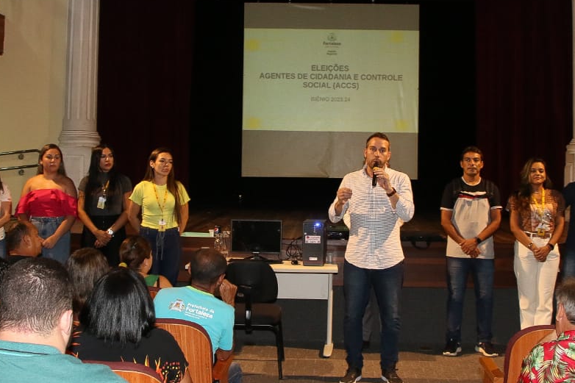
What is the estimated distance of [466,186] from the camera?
492cm

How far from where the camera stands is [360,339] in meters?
4.13

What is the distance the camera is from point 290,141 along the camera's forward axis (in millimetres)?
8147

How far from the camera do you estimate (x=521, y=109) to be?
7.98 meters

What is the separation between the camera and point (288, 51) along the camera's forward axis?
8.02 m

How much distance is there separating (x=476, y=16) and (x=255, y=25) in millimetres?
2578

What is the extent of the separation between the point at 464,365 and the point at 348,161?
387cm

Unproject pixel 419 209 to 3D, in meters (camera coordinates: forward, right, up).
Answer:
(9.41, 1.77, -0.23)

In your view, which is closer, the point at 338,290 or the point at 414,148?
the point at 338,290

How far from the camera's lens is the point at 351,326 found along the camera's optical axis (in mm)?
4136

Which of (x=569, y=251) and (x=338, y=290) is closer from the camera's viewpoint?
(x=569, y=251)

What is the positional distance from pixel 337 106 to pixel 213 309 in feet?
17.8

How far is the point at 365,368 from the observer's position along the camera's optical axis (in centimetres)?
449

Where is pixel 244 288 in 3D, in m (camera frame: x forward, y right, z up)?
(4.24, -0.26, -0.58)

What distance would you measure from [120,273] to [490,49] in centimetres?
669

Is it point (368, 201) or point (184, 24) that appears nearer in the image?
point (368, 201)

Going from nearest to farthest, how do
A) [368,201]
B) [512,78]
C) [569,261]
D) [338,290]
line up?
[368,201] < [569,261] < [338,290] < [512,78]

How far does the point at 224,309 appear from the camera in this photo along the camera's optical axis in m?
2.85

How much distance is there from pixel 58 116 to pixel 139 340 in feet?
20.9

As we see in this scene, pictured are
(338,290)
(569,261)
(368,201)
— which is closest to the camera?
(368,201)

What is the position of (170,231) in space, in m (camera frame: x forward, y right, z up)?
(4.79, -0.80, -0.27)

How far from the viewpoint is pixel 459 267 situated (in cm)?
493

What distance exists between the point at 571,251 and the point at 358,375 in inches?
73.6
